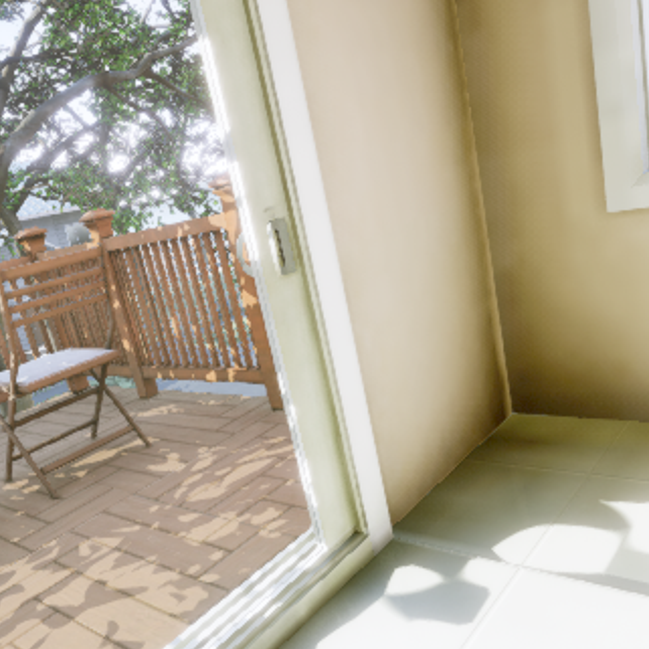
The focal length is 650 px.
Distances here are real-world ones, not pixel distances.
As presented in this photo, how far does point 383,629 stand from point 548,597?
38cm

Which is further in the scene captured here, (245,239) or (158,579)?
(158,579)

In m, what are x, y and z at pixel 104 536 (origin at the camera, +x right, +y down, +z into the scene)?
(-0.76, 0.73, 2.13)

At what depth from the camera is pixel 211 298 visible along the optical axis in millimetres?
3187

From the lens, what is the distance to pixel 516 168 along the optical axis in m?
2.23

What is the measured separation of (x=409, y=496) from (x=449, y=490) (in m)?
0.15

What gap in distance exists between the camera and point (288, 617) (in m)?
1.45

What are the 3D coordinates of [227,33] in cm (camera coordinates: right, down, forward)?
(-21, -61, 140)

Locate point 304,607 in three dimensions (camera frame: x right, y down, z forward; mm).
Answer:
(-51, 678, 1499)

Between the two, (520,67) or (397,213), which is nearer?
(397,213)

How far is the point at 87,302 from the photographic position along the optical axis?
264 centimetres

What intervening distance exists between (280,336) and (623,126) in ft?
4.08

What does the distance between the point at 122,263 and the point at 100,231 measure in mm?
214

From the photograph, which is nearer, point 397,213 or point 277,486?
point 397,213

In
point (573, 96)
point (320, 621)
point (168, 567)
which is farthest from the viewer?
point (573, 96)

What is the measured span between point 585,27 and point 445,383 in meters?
1.11

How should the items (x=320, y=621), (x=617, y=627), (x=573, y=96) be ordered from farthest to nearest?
1. (x=573, y=96)
2. (x=320, y=621)
3. (x=617, y=627)

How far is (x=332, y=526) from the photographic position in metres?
1.63

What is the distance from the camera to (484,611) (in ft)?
4.70

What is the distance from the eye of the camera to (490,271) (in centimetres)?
236

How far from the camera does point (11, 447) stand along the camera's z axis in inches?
107

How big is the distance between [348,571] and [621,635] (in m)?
0.63

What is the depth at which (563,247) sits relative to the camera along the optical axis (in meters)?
2.21
